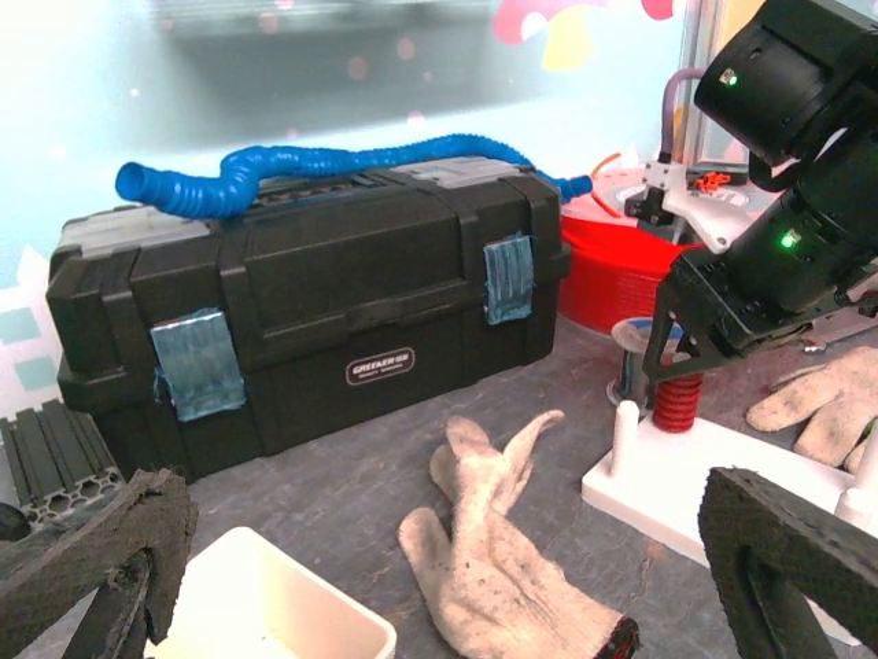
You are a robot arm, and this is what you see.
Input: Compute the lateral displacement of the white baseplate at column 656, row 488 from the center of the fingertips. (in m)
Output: That's 0.136 meters right.
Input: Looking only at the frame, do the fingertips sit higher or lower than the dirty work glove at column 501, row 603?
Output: The fingertips are higher in the frame.
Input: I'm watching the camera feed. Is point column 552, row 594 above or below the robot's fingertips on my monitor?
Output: In the picture, point column 552, row 594 is below the robot's fingertips.
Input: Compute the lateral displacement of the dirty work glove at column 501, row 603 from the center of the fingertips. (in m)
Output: That's 0.026 meters right.
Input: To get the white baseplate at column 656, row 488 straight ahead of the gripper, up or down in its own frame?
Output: To aim directly at the white baseplate at column 656, row 488, the end effector must shift, in its own frame, down.
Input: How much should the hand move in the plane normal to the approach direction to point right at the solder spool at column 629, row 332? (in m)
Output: The in-plane displacement from the gripper axis to the solder spool at column 629, row 332 amounts to 0.150 meters right and 0.123 meters down.
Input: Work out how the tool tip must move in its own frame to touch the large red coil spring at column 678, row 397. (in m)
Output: It's 0.166 meters right, 0.139 meters down and 0.264 meters forward in the gripper's frame.
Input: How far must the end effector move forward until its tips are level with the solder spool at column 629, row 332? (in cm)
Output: 34.2 centimeters.
